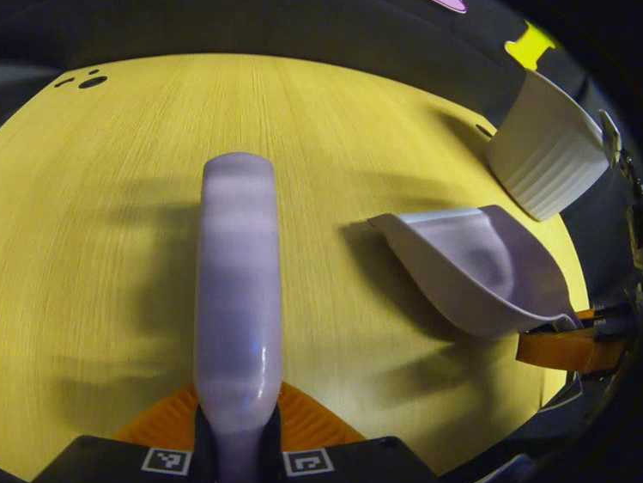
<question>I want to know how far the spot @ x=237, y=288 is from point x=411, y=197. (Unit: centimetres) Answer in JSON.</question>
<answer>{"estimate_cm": 22.4}</answer>
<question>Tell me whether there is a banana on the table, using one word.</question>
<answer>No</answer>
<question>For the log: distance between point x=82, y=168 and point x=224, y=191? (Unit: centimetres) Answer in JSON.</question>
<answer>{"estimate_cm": 18.7}</answer>
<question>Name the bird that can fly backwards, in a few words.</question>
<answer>The hummingbird</answer>
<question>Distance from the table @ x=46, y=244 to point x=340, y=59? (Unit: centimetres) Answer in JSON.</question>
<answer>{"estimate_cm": 59.8}</answer>
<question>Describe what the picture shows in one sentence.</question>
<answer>A wide-angle view shows a gripper with orange fingers holding a pale purple rod-shaped object over a yellowish wooden table, with a purple scoop-like object held by another orange gripper and a whitish ribbed container to the right.</answer>
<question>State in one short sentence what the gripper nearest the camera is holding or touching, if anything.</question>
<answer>The gripper is holding a smooth, pale purple handle-like object.</answer>
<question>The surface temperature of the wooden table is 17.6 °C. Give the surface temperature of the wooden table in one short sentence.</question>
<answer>The surface temperature of the wooden table is 17.6 °C.</answer>
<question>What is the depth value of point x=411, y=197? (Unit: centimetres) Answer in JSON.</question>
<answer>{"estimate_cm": 27.4}</answer>
